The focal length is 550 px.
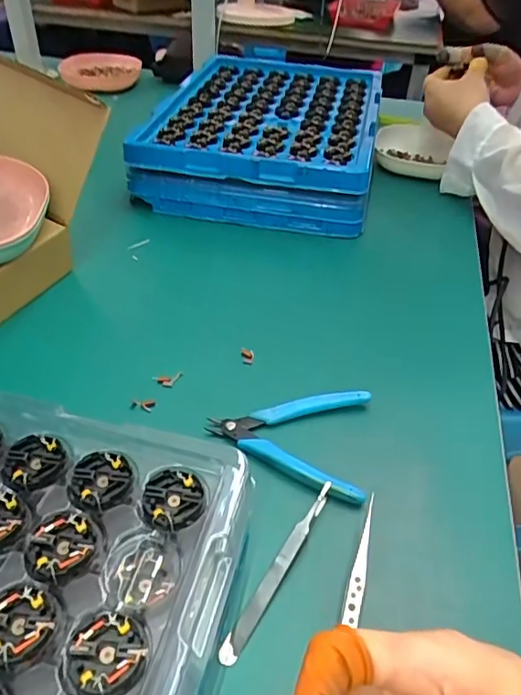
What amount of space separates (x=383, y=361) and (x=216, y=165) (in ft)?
1.281

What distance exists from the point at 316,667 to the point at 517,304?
0.579m

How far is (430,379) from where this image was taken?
868 mm

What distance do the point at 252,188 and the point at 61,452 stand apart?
0.387 meters

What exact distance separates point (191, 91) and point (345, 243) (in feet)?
1.092

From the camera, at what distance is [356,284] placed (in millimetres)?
694

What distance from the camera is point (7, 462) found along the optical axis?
0.294 metres

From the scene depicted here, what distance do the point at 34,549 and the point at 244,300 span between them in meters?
0.504

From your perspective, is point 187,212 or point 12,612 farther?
point 187,212

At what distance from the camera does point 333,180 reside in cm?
57.0

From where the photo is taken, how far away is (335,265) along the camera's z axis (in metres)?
0.660

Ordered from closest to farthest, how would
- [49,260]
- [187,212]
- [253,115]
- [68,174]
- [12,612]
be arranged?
1. [12,612]
2. [49,260]
3. [68,174]
4. [187,212]
5. [253,115]

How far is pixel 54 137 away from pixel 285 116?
0.303 meters

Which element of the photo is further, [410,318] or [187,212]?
[410,318]

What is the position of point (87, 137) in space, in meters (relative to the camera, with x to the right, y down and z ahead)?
(-0.167, -0.202, 0.528)

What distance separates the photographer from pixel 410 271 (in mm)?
697

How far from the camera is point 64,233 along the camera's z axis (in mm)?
504

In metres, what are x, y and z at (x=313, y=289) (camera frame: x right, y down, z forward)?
(0.069, -0.074, 0.704)

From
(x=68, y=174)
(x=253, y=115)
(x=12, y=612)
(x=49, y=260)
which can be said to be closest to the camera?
(x=12, y=612)

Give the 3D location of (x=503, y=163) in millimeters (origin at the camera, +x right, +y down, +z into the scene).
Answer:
(256, -194, 579)

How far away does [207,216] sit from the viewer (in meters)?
0.632

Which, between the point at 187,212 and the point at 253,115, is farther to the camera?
the point at 253,115

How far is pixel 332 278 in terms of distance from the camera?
0.682 m
